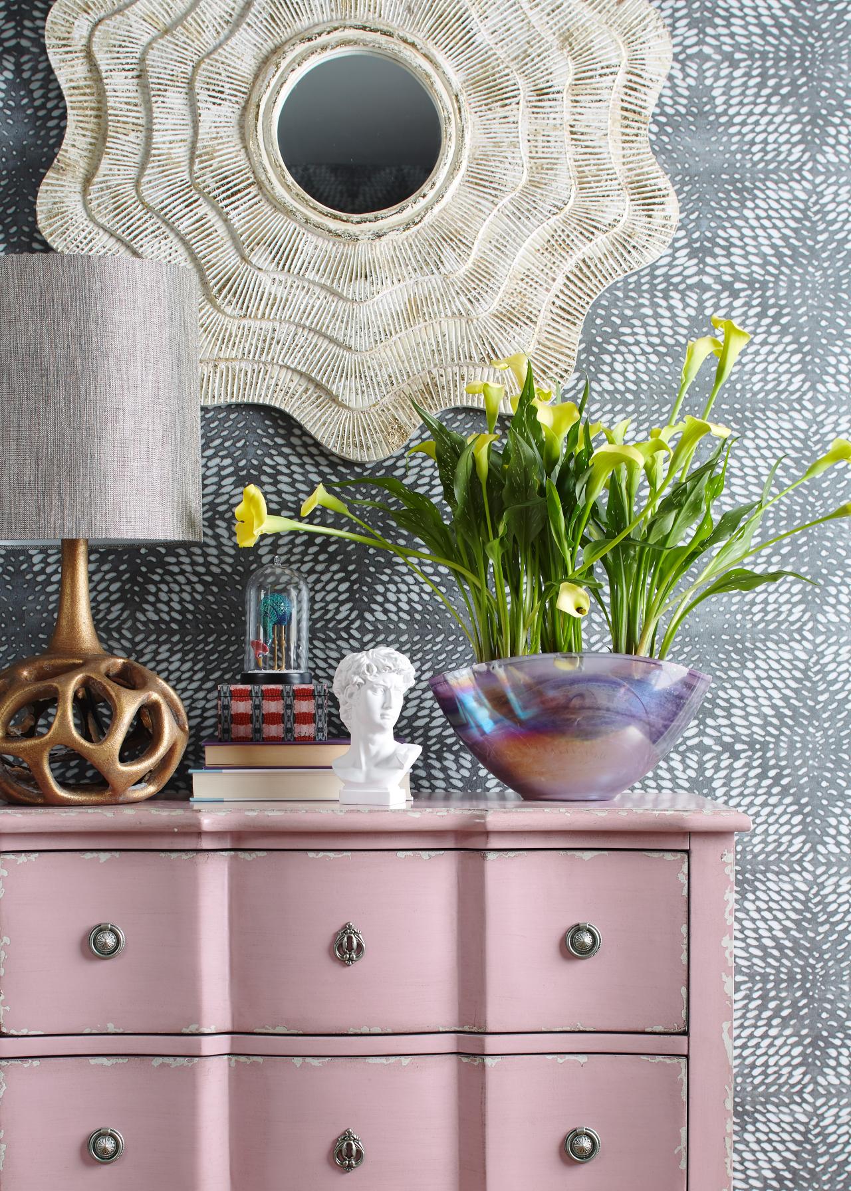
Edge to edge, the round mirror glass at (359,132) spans 22.5 centimetres.
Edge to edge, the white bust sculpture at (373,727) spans 8.7 centimetres.
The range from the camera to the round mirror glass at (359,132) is 220.1 centimetres.
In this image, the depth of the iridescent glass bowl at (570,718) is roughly 185.8 centimetres.
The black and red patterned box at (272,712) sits 196.7 centimetres from the camera.
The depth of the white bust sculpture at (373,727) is 188.1 centimetres.
